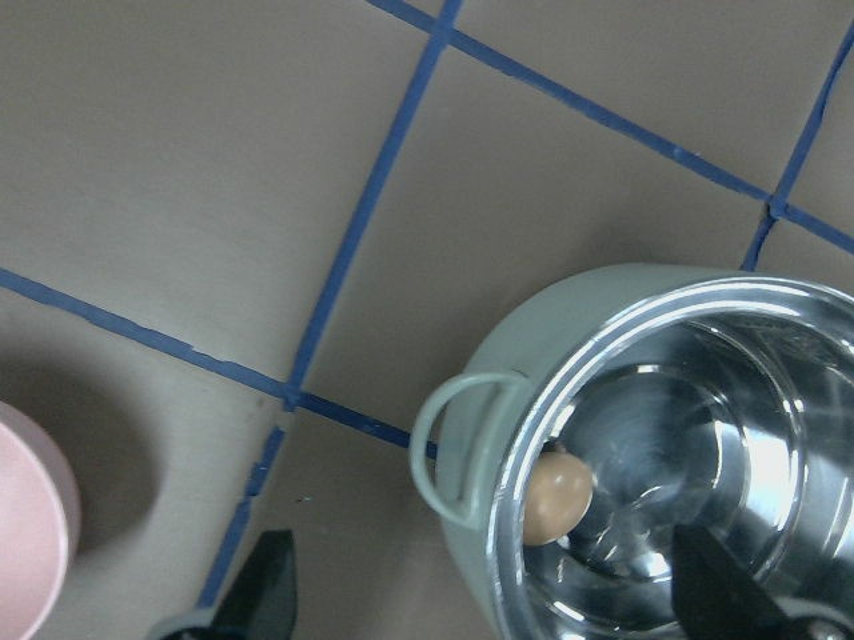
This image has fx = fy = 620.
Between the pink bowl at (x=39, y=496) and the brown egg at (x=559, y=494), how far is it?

29.1 centimetres

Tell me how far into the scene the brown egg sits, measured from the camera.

32.6 centimetres

